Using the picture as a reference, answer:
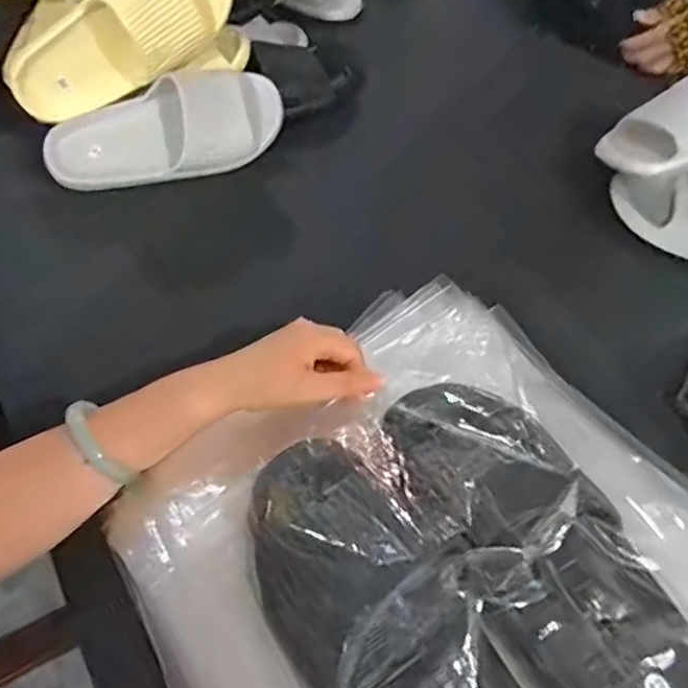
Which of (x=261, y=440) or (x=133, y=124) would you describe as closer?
(x=261, y=440)

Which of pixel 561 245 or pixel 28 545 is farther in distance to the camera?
pixel 561 245

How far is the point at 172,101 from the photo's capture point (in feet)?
1.99

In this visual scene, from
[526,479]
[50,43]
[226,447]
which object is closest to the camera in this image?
[526,479]

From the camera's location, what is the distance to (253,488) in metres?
0.41

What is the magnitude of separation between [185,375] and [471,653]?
0.812 feet

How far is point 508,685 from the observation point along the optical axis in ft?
1.06

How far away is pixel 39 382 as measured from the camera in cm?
88.8

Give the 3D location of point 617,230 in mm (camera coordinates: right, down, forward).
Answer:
(298, -127, 675)

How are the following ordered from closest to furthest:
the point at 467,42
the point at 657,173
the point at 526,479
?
1. the point at 526,479
2. the point at 657,173
3. the point at 467,42

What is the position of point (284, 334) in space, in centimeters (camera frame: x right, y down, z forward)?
(-4.5, -0.8, 44.1)

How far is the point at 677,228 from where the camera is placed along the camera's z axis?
2.106 feet

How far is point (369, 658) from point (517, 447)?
0.15 m

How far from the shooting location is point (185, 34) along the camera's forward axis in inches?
24.27

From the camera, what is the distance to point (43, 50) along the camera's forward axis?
0.57 m

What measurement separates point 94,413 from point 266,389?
122 millimetres

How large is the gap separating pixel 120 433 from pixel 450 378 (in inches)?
9.49

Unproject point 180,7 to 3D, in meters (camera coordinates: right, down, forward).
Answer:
(-0.171, -0.349, 0.591)

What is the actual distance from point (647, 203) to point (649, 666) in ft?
1.62

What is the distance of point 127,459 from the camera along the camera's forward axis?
41.3 centimetres

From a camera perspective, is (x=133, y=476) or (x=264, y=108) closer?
(x=133, y=476)

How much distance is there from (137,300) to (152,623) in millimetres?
584

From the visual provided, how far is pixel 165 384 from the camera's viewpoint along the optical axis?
1.403 feet
